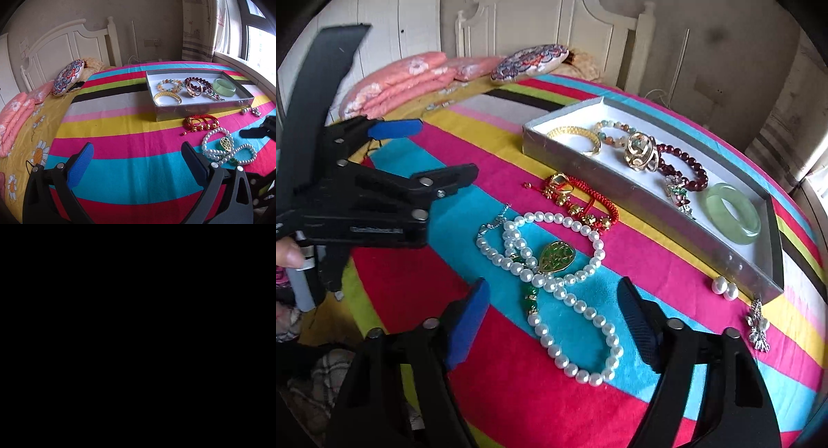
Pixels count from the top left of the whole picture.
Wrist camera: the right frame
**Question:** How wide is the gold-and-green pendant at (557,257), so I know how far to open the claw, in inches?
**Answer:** 0.9 inches

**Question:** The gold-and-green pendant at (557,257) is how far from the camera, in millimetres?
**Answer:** 139 millimetres

